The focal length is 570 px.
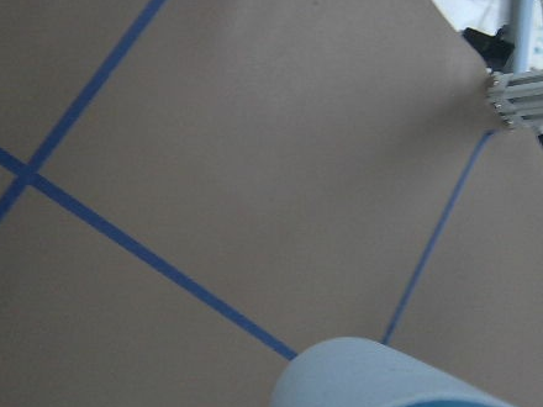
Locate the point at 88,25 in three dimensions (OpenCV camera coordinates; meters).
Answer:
(-0.138, -0.135, 0.425)

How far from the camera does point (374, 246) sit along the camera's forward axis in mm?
601

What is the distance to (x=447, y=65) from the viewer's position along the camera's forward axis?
0.655 m

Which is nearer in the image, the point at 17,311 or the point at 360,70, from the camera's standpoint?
the point at 17,311

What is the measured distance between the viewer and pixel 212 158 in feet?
1.604

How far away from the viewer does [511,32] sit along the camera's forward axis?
87.1 centimetres

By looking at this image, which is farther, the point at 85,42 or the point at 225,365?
the point at 225,365

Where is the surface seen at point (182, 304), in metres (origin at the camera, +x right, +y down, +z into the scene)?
(-0.075, 0.084, 0.477)

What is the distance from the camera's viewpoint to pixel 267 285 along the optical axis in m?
0.526

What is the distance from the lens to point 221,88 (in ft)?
1.613

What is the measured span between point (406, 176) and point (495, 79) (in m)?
0.175

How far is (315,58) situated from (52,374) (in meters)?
0.359

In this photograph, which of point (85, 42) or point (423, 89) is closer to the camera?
point (85, 42)

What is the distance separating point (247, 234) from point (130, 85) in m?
0.165

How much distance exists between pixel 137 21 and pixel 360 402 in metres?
0.357

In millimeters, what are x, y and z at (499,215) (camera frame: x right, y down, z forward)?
(277, 14, 719)

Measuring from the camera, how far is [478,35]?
2.696ft

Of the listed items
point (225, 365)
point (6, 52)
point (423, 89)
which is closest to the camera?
point (6, 52)

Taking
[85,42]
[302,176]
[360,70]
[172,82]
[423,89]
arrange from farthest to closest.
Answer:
[423,89] > [360,70] > [302,176] > [172,82] > [85,42]

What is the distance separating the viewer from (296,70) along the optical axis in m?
0.537

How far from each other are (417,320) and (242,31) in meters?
0.365

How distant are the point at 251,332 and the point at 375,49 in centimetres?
31.0

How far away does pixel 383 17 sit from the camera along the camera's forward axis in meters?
0.597
